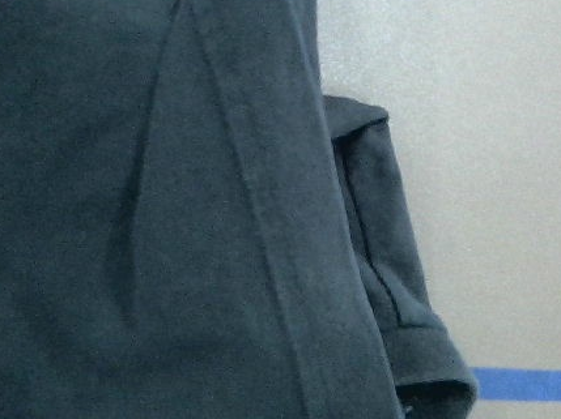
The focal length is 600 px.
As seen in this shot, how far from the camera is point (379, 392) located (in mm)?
141

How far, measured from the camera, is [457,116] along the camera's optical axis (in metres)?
0.191

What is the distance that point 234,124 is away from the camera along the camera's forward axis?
141mm

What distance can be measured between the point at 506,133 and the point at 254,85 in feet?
0.314

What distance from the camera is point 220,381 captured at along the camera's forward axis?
141 millimetres

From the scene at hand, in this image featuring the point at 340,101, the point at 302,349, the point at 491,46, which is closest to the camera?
the point at 302,349

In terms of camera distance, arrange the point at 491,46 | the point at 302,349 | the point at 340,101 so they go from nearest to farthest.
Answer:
the point at 302,349
the point at 340,101
the point at 491,46

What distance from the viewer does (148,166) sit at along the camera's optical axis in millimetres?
144

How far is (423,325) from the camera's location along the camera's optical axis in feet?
0.552

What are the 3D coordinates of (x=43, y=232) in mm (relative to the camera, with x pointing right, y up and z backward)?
(-57, -6, -150)

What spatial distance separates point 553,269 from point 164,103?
133 millimetres

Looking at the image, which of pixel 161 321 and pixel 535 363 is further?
pixel 535 363

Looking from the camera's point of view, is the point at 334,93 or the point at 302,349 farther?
the point at 334,93

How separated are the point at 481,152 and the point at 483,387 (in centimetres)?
7.4

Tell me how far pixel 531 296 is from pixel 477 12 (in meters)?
0.096

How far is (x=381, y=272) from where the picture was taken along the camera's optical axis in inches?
6.77

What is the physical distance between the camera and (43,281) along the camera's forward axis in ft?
0.490

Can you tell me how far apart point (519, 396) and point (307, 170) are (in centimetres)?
10.5

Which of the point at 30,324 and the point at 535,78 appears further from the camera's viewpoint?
the point at 535,78

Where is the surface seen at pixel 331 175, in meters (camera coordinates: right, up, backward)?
(0.012, 0.008, -0.145)

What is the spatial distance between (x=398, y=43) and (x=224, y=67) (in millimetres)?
72

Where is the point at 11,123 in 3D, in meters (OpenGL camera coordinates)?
(-0.064, 0.021, -0.150)

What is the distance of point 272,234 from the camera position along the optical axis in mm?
139
